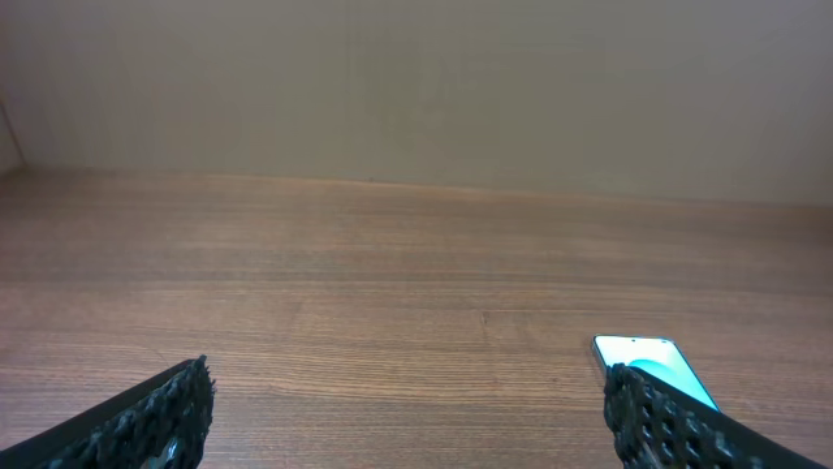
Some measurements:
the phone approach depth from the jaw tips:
0.196 m.
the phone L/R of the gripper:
Right.
